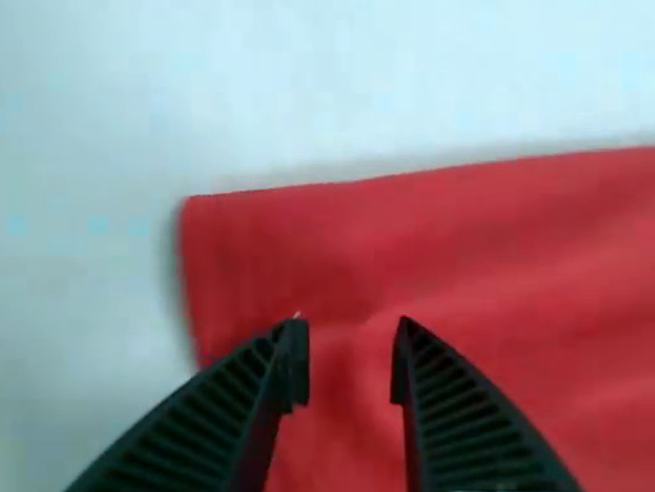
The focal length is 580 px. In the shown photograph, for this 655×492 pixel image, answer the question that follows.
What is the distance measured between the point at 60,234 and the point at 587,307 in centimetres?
14.5

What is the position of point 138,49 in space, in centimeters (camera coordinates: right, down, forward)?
(-4.9, -5.1, 15.1)

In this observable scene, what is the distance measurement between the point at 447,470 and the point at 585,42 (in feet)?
0.365

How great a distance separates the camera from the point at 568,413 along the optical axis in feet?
0.518

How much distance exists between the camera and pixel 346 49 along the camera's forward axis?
14.8 cm

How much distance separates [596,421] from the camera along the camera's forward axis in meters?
0.160

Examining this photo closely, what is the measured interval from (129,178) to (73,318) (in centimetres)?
4.4

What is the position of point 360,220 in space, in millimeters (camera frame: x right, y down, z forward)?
(9, -7, 151)

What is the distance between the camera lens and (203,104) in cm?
15.3

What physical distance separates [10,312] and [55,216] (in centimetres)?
3.2

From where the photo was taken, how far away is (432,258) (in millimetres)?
154

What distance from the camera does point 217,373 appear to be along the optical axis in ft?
0.366

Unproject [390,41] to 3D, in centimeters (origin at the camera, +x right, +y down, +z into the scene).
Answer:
(1.6, -5.2, 14.7)

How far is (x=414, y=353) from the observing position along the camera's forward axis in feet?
0.395

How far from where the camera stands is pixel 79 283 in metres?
0.164

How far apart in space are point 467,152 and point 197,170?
0.073 metres

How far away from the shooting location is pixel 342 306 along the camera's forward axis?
157mm

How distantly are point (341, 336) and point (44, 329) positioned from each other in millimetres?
85
